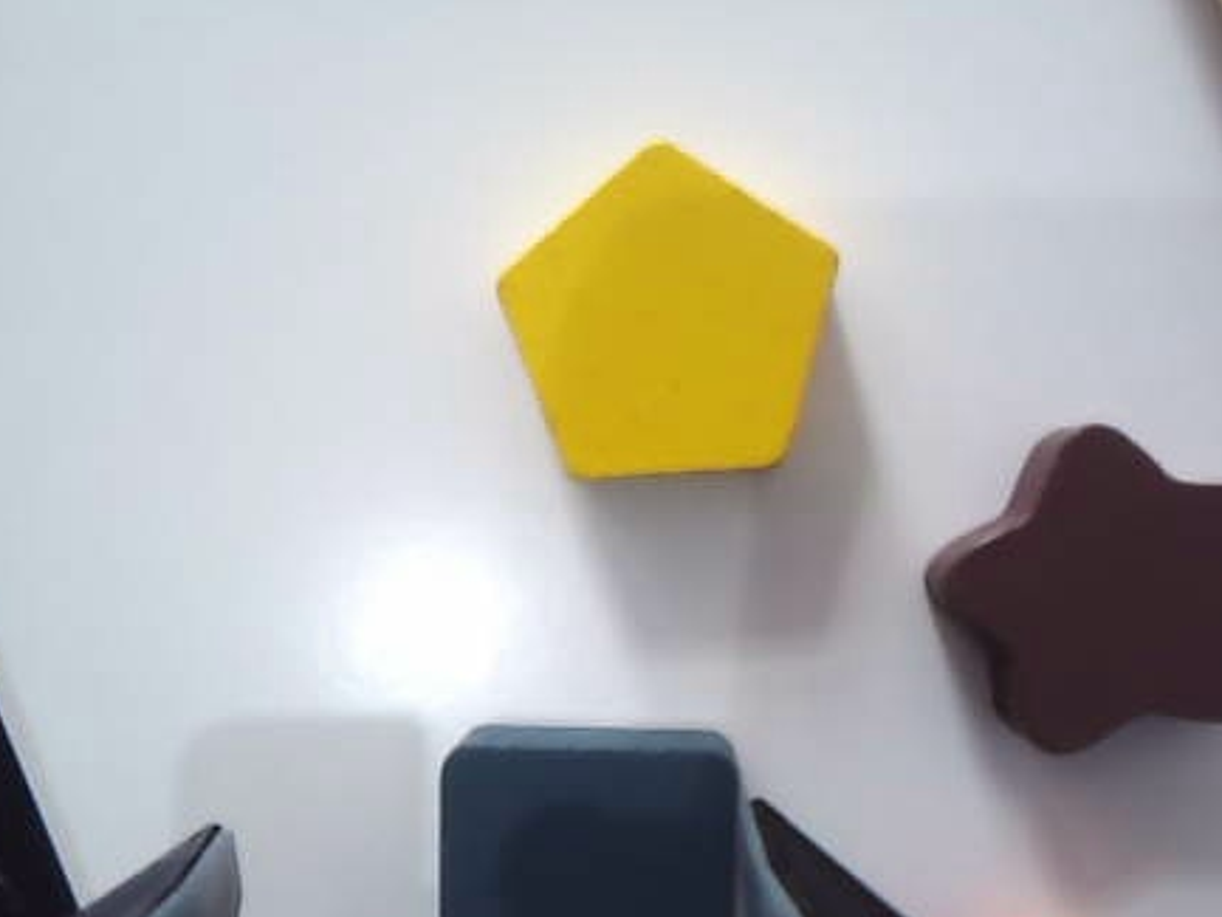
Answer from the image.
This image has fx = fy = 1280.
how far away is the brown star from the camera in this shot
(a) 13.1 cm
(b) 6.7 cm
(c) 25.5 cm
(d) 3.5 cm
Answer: (a)
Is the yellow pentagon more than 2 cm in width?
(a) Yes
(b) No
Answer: (a)
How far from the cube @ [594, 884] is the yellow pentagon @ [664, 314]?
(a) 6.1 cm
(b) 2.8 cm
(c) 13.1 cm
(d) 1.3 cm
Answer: (a)
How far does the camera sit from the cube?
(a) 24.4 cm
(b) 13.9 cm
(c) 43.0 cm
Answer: (b)
